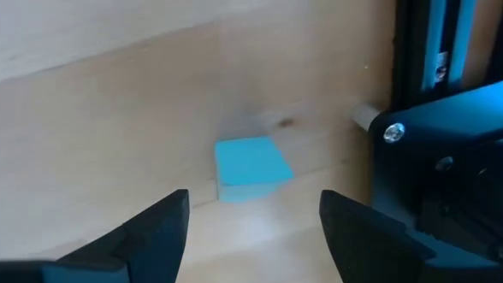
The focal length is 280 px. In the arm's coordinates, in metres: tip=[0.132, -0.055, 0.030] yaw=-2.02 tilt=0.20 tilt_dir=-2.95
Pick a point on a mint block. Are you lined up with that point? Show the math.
Mint block: pixel (250, 168)
Spot straight below the gripper: (248, 165)
Gap right in the image ~ 0.001 m
Gap up in the image ~ 0.000 m
Image right, in the arm's axes = (cos(yaw), sin(yaw)) = (cos(-2.02), sin(-2.02)) = (-0.434, -0.901)
Image up, in the arm's axes = (-sin(yaw), cos(yaw)) = (0.901, -0.434)
Move = gap right * image right + gap up * image up = 0.001 * (-0.434, -0.901) + 0.000 * (0.901, -0.434) = (0.000, -0.001) m
Target = tip + move = (0.132, -0.055) + (0.000, -0.001) = (0.132, -0.056) m
Length of the move = sqrt(0.000**2 + (-0.001)**2) = 0.001 m
Lined up (within 0.02 m)? 0.001 < 0.02, so yes
